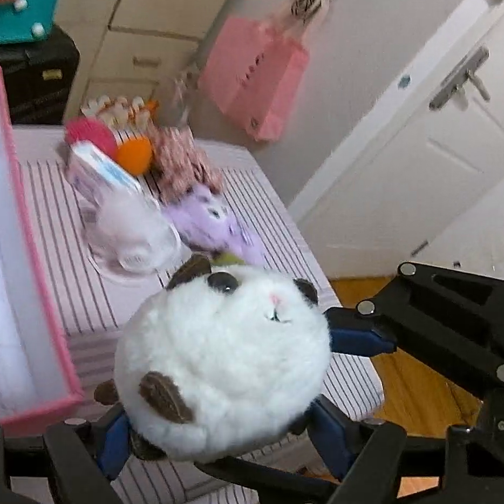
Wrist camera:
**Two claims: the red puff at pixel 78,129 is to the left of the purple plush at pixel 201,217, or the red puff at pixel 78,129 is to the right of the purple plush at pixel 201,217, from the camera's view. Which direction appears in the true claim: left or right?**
left

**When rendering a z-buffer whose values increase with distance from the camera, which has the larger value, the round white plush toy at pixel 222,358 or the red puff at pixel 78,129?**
the red puff

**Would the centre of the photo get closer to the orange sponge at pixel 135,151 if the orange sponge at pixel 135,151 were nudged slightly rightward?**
yes

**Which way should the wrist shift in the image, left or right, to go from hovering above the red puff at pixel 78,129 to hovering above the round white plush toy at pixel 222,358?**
right

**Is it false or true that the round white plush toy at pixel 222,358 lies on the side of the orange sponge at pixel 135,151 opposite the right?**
false

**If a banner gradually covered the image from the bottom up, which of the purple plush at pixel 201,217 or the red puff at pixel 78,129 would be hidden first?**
the purple plush

